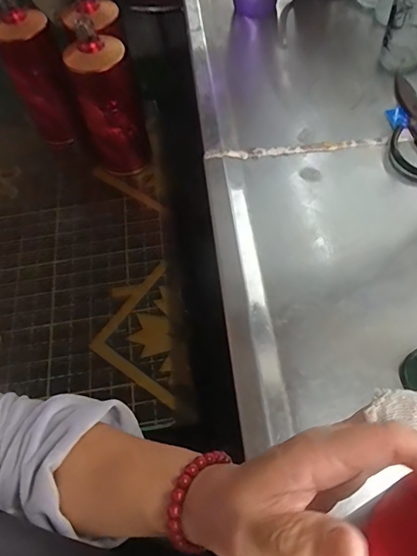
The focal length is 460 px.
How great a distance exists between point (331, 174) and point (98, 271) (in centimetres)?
34.4

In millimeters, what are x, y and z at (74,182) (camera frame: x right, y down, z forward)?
(-215, -150, 783)

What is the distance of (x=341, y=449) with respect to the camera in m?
0.189

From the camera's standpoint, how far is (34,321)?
0.629 metres

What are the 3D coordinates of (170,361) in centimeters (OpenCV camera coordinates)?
(-4.7, 10.8, 57.1)

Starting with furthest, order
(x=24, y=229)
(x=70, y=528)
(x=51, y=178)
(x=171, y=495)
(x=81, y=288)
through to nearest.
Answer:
1. (x=51, y=178)
2. (x=24, y=229)
3. (x=81, y=288)
4. (x=70, y=528)
5. (x=171, y=495)

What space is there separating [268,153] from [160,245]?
0.202 m

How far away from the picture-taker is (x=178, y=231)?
69.9 cm

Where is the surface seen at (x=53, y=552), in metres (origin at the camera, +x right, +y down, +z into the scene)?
(-0.086, 0.153, 0.243)

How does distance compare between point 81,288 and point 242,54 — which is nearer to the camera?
point 81,288

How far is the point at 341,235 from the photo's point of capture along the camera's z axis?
0.609 metres

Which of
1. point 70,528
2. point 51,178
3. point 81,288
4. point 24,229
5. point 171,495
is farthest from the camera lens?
point 51,178

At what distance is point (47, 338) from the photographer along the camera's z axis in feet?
1.997

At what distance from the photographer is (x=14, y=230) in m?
0.724

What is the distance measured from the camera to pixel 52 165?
31.86 inches

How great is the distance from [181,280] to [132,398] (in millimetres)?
229

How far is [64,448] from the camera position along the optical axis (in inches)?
11.26

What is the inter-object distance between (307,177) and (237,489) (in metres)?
0.451

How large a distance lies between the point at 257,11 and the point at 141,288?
0.472 m

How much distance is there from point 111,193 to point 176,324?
0.918ft

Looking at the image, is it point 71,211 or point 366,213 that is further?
point 71,211

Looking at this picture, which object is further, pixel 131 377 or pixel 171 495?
pixel 131 377

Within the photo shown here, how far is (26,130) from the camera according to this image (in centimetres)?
85.3
